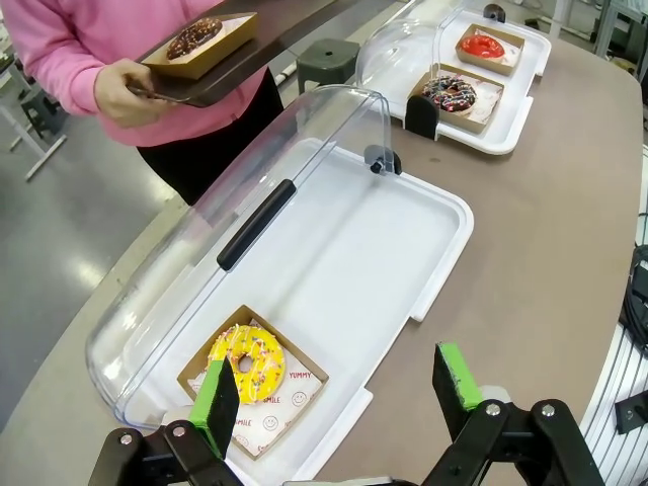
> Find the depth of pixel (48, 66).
40.6 centimeters.
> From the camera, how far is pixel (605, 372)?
47.1 centimeters.
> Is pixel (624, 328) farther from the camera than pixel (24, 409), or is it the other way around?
Pixel (24, 409).
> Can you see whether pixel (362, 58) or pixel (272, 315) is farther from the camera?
Pixel (362, 58).
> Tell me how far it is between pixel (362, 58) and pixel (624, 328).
66.4 centimeters.
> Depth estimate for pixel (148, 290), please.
30.8 centimeters.
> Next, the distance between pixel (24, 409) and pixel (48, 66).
183.7 centimeters.
